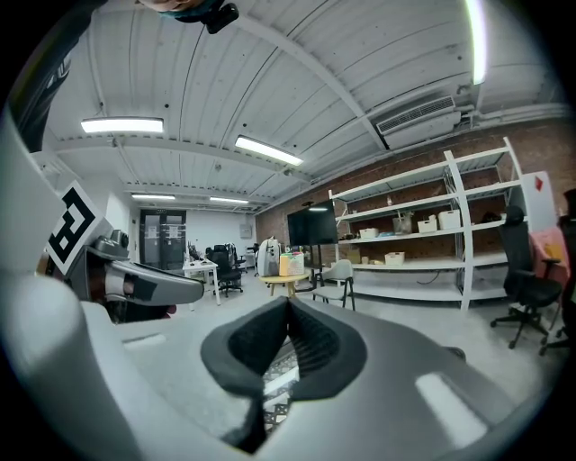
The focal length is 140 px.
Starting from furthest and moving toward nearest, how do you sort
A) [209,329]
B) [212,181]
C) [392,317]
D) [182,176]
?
[212,181]
[182,176]
[209,329]
[392,317]

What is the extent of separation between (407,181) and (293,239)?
92.78 inches

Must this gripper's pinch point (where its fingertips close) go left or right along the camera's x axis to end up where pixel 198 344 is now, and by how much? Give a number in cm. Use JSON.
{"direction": "left", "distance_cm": 101.3}

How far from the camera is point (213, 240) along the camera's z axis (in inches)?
203.52

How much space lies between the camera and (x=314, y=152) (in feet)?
8.68

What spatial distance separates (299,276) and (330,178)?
8.730ft

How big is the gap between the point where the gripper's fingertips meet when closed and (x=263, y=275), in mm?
1430

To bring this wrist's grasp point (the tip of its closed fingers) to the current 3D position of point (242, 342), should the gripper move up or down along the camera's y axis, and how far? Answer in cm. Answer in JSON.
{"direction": "down", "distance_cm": 2.1}

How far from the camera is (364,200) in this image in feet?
8.47

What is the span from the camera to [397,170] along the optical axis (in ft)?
6.62

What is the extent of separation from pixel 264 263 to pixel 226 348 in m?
1.42

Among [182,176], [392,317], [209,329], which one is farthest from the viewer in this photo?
[182,176]

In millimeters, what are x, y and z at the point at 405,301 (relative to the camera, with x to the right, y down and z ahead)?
(1783, 1086, 1554)

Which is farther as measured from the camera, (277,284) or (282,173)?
(277,284)

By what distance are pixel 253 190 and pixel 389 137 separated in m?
3.93

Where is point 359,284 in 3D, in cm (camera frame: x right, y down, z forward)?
(133.8, 103.7, 229.9)

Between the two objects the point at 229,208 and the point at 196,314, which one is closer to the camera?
the point at 196,314

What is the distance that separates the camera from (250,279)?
4131 mm

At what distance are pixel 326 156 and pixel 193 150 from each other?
8.704ft

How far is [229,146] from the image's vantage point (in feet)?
7.17

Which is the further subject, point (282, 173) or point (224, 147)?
point (282, 173)

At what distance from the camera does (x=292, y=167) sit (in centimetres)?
321.3

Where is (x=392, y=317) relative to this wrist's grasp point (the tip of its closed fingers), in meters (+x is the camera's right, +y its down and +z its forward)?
(1.330, 1.056, 1.191)

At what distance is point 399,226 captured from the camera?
1.58 metres

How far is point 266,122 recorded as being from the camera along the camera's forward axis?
177.0 centimetres

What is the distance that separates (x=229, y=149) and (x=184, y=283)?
2890 mm

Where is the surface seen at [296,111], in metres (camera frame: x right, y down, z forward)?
(0.114, -1.715, 1.590)
